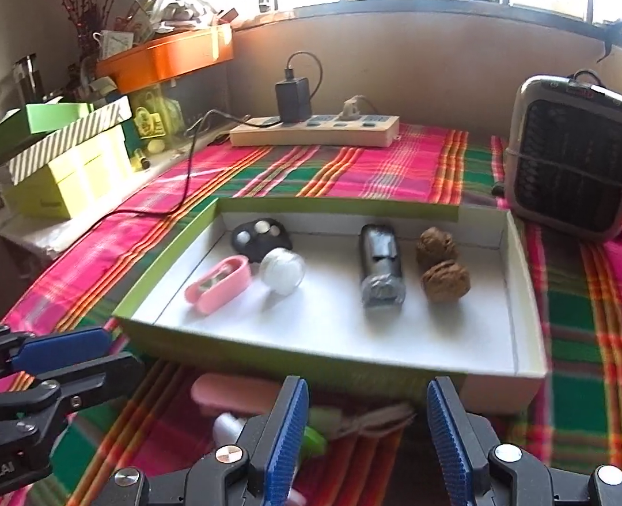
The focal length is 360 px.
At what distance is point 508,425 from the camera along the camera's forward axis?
13.9 centimetres

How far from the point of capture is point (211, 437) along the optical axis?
0.163 m

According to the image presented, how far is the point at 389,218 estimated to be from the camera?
26.3 centimetres

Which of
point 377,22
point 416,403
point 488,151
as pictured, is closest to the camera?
point 416,403

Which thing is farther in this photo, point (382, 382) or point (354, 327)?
point (354, 327)

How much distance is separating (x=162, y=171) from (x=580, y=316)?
0.587m

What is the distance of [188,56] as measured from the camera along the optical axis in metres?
0.526

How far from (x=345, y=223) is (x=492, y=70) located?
1.347 ft

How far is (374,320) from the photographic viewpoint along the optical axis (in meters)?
0.209

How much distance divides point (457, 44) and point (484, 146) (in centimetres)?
18.8

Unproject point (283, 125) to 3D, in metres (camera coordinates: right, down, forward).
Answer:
(-0.045, -0.191, 0.510)

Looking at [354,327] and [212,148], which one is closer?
[354,327]

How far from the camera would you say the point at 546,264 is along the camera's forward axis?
8.94 inches

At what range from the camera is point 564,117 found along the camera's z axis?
8.13 inches

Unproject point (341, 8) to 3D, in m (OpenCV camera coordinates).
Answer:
(0.034, -0.435, 0.520)

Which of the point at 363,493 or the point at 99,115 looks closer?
the point at 363,493

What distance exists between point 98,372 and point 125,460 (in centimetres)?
7.1

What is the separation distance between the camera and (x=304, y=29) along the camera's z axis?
0.567 meters

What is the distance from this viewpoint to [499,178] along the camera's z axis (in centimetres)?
35.2

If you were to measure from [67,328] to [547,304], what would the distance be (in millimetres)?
379

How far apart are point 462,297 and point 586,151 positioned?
157mm

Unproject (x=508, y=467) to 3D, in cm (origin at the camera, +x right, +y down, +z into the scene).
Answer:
(4.4, 4.8, 6.0)

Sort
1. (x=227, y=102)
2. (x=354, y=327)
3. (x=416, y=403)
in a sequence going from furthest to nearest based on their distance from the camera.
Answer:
(x=227, y=102) → (x=354, y=327) → (x=416, y=403)
